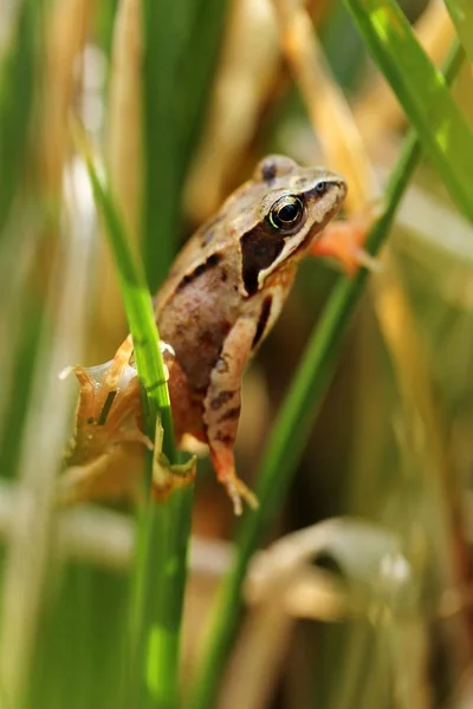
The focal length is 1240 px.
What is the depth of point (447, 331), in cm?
25.7
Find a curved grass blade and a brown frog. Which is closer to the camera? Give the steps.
Curved grass blade: at (153, 516), depth: about 16.9 cm
Brown frog: at (220, 311), depth: about 19.9 cm
Depths: 16.9 < 19.9
Closer: curved grass blade
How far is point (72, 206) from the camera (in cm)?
24.5
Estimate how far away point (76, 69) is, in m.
0.254
